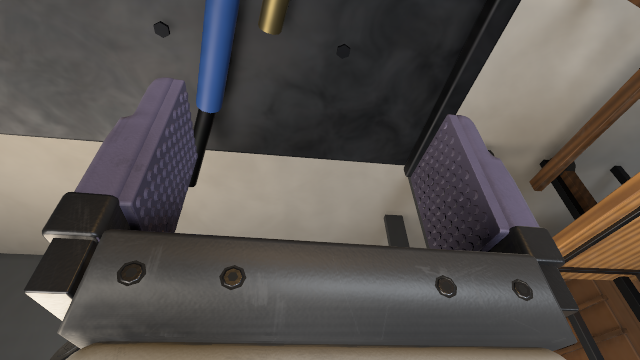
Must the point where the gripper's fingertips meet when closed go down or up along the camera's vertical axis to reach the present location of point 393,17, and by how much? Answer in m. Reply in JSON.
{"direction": "up", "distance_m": 0.149}

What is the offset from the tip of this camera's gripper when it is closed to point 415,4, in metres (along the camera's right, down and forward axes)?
(0.097, -0.158, 0.194)

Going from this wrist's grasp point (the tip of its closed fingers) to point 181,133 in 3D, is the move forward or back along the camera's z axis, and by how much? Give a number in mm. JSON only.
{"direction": "back", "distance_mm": 22}

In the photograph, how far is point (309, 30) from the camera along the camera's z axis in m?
0.34

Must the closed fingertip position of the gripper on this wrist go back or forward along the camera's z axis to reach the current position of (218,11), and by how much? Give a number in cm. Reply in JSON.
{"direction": "forward", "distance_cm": 16.6}

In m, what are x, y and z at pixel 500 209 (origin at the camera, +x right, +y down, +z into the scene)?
(0.053, 0.009, 0.095)

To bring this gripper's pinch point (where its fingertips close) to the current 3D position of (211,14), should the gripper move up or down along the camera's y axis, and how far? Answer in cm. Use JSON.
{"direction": "up", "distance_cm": 13.5}

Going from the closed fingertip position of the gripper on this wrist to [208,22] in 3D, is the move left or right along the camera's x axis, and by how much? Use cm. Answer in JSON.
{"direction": "left", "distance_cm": 10.3}

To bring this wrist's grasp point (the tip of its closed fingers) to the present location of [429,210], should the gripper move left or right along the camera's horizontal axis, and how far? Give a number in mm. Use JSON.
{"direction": "right", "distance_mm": 45}

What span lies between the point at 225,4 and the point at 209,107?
12.0 centimetres

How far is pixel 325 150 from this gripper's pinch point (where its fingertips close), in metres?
0.35

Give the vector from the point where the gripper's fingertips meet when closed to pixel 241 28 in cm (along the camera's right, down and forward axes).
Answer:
(-8.0, -14.0, 20.7)

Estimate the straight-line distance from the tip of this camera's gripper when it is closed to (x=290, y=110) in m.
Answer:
0.30

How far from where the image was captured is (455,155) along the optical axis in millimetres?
114

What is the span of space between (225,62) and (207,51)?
0.81 inches

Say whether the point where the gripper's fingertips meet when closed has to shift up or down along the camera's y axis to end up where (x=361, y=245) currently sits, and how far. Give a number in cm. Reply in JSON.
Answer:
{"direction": "down", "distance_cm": 3.2}

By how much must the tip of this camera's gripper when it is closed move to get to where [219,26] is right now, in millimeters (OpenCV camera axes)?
(-93, -127, 176)

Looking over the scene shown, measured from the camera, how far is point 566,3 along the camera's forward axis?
114.6 cm

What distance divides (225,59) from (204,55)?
0.068ft

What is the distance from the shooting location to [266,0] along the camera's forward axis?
11.77 inches
